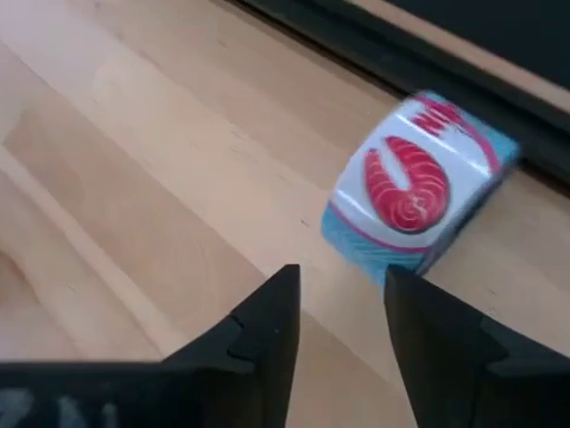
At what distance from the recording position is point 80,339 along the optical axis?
8.28 inches

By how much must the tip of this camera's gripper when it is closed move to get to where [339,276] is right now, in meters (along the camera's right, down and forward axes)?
(0.006, 0.009, 0.061)

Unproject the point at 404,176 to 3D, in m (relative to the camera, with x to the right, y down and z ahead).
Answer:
(0.035, -0.011, 0.111)

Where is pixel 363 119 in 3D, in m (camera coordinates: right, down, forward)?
(0.037, -0.044, 0.177)

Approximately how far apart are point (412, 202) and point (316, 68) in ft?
0.356

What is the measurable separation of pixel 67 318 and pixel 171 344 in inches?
2.66

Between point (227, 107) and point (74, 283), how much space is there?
12.7 cm

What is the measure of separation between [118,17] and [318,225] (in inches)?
7.30

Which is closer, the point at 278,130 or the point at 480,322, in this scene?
the point at 480,322

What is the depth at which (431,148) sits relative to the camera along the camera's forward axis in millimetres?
112

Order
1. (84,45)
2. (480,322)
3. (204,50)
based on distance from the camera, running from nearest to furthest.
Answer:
(480,322)
(204,50)
(84,45)

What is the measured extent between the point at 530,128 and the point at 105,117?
220mm

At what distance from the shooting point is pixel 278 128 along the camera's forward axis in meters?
0.192

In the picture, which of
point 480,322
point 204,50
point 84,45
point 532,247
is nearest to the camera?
point 480,322

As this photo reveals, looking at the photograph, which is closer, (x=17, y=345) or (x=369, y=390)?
(x=369, y=390)

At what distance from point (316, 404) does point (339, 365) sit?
0.019m

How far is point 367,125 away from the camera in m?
0.176

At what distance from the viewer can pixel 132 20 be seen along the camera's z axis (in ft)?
0.782

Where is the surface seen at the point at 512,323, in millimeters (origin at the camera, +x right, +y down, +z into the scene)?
(88, 42, 142)

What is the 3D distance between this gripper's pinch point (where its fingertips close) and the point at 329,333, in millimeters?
67

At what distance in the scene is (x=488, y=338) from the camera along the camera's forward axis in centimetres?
6.1

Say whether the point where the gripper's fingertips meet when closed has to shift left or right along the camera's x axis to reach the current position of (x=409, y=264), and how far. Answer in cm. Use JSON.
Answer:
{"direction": "right", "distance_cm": 1.9}

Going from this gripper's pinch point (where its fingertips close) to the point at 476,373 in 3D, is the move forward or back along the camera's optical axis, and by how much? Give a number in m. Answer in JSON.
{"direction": "back", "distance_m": 0.052}

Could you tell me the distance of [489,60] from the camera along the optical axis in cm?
16.1

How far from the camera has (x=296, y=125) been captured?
18.9cm

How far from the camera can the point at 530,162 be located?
150 mm

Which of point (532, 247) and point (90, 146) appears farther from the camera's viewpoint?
point (90, 146)
